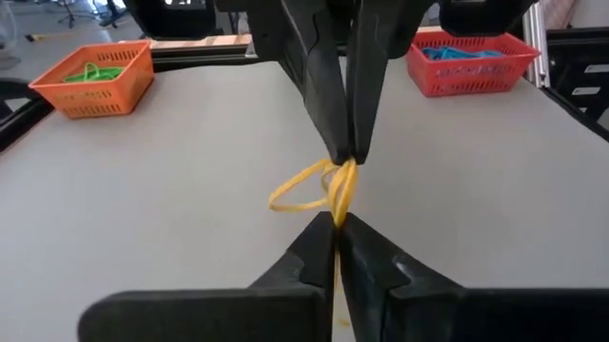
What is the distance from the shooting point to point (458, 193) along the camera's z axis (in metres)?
0.30

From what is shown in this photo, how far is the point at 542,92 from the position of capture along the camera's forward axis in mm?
424

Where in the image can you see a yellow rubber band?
(309, 185)

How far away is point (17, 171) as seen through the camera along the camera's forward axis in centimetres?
35.0

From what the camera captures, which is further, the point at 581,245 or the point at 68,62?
the point at 68,62

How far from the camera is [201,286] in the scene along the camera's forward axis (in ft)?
0.78

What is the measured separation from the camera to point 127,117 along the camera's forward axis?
0.43 meters

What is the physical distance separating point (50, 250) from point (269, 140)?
23.4 cm

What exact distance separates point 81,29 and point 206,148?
418.1 centimetres

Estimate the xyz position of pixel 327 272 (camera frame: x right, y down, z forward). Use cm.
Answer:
(0.4, 2.1, 6.5)

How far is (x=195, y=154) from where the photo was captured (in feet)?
1.18

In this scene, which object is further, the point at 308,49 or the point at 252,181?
the point at 252,181

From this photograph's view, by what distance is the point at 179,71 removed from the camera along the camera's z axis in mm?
534

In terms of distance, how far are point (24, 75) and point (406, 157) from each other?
3.43m

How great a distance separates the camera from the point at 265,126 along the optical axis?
0.40 m

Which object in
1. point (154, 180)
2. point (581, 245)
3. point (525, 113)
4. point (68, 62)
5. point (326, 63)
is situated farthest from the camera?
point (68, 62)

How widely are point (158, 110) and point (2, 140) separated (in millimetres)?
187

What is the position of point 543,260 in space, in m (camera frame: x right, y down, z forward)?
(0.186, 0.068, 0.240)
